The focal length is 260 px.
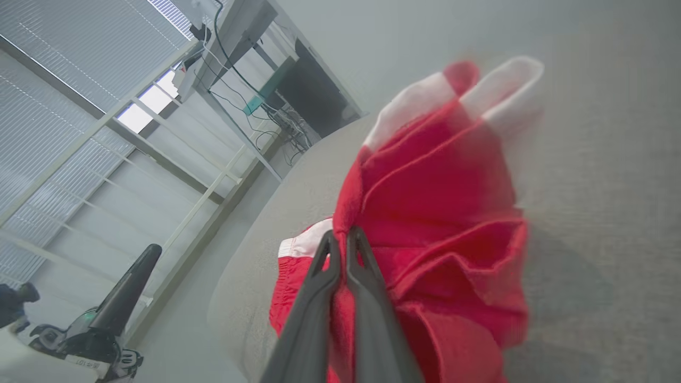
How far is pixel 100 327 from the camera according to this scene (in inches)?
9.23

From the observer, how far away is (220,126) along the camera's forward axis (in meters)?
2.15

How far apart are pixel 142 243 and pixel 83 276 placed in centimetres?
40.1

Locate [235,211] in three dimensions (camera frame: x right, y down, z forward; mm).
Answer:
(-856, -10, 2134)

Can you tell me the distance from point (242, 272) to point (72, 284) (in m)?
2.05

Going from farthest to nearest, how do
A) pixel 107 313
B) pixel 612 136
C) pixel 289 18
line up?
pixel 289 18
pixel 107 313
pixel 612 136

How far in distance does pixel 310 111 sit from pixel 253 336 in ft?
4.75

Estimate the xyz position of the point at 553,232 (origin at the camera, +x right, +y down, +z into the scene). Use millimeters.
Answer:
(133, 12, 161)

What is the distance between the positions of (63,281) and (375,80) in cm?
230.4

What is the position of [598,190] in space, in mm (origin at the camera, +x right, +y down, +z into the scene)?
(158, -14, 155)

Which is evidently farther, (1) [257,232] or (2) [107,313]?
(1) [257,232]

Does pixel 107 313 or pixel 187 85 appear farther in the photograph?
pixel 187 85

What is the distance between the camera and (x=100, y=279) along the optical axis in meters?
1.78

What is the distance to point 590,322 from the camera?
127 mm

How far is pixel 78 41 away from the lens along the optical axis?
5.232 ft

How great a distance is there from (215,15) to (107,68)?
1.36 meters

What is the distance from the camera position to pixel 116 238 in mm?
1824

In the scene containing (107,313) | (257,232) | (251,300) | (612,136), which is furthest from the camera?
(257,232)

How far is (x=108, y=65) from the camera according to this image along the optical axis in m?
1.70

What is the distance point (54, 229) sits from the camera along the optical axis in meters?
1.62

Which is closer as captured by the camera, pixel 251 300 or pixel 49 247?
pixel 251 300

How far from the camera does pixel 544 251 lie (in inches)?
6.24

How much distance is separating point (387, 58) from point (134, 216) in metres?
2.05
